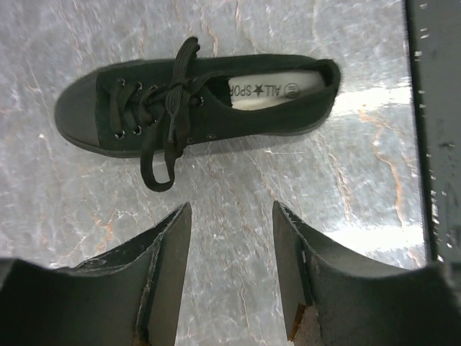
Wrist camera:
If someone wants the gripper to touch the black shoe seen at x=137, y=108, which way, right or left, should they move it in the camera's view? Answer: left
Would rotating the camera to the right push the black shoe further from the centre of view? Answer: yes
